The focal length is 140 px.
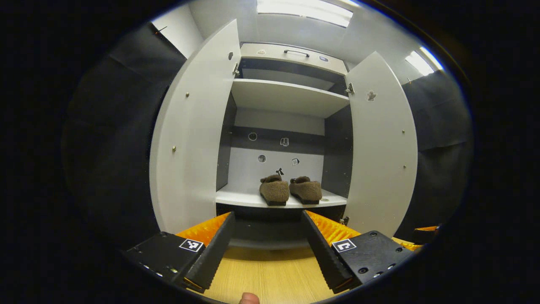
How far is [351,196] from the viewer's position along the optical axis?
0.406 metres

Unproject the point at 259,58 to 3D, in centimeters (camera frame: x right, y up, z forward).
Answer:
(-4.0, 44.7, 42.9)

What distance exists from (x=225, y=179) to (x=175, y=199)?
1.463ft

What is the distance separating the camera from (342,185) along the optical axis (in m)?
0.489

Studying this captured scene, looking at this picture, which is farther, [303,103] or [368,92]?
[303,103]

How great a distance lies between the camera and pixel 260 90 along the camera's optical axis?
47.4 centimetres

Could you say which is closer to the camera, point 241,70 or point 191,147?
point 191,147

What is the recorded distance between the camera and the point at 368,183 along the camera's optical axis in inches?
12.89

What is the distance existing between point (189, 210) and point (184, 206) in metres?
0.025

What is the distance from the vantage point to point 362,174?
1.204 feet

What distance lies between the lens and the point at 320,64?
42.9cm

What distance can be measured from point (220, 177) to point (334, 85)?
2.376ft

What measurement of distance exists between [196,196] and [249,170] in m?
0.401

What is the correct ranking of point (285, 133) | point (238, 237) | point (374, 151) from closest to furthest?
point (374, 151) → point (238, 237) → point (285, 133)

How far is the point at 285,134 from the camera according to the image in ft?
2.207

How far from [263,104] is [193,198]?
53.8 centimetres

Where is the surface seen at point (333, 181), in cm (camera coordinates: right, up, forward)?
(30.0, -14.8, 56.9)

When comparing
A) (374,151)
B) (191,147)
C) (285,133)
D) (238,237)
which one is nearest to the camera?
(191,147)

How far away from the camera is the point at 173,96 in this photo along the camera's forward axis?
138mm

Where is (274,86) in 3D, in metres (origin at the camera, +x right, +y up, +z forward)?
(0.020, 0.276, 0.434)

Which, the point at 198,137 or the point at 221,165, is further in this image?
the point at 221,165

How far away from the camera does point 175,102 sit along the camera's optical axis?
148 mm

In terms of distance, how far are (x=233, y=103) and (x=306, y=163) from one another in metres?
0.498
